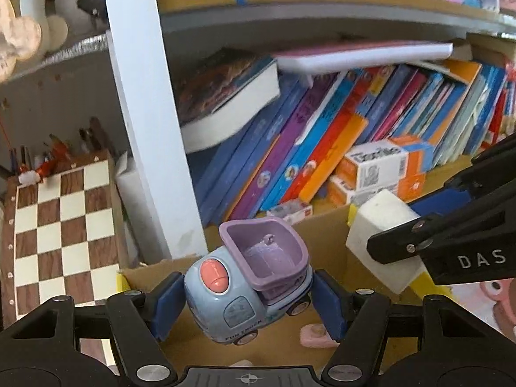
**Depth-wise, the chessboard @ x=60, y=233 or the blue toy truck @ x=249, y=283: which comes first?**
blue toy truck

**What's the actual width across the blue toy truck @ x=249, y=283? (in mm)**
55

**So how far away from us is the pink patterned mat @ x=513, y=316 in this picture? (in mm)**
282

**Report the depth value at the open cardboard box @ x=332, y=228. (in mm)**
324

